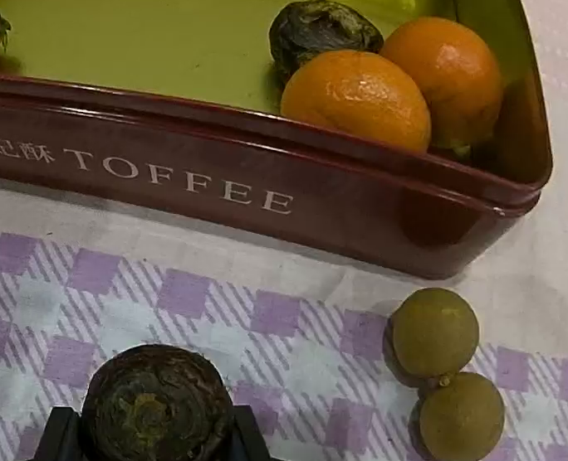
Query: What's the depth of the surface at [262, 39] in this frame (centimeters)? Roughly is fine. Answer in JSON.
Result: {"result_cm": 19}
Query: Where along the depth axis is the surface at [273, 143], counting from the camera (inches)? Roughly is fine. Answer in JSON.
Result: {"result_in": 4}
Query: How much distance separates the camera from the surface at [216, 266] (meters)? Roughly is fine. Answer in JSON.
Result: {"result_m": 0.14}
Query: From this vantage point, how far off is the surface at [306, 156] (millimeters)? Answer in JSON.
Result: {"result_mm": 112}
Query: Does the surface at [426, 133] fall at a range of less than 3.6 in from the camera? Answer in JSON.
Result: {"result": false}
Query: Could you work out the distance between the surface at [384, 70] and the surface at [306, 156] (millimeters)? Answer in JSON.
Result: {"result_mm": 40}
